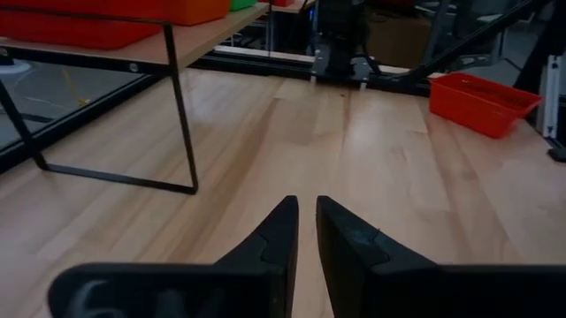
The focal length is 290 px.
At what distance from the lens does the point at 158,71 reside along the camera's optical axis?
0.244 metres

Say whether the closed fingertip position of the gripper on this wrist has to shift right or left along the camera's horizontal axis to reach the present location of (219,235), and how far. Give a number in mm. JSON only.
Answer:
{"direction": "left", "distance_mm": 74}

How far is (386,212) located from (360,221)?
10.09 inches

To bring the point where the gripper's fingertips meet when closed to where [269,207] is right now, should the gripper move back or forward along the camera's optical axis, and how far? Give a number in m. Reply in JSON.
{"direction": "forward", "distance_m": 0.206}

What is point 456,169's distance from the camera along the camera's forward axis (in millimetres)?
396

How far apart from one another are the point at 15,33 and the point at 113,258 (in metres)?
0.224

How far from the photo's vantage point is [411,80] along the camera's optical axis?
0.603 metres

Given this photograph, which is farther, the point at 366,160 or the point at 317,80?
the point at 317,80

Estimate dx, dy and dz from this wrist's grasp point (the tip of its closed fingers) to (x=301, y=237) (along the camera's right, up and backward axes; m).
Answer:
(0.006, -0.056, -0.174)

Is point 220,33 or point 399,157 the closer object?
point 220,33

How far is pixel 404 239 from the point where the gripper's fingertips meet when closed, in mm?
220

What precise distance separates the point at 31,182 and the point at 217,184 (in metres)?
0.209

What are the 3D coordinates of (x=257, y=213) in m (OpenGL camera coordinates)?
(-0.029, -0.055, -0.307)

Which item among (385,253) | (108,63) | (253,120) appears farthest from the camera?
(253,120)

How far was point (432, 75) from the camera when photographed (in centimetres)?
63.7

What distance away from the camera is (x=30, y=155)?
356 millimetres

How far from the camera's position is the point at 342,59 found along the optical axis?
60.5 cm

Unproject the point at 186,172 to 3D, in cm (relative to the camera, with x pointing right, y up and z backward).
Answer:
(-12.2, -1.3, -35.4)

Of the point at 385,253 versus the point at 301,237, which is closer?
the point at 385,253

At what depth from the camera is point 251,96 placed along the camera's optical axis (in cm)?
55.0

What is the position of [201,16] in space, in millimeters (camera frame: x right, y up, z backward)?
(-108, 189, -368)

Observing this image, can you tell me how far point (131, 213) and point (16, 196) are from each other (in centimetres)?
13.1

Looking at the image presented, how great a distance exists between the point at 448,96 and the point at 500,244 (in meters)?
0.297

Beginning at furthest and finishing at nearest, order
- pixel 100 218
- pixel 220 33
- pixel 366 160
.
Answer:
pixel 366 160 → pixel 220 33 → pixel 100 218

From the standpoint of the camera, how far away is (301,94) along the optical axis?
1.875 feet

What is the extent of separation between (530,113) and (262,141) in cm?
50.9

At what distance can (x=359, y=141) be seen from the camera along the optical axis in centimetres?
43.9
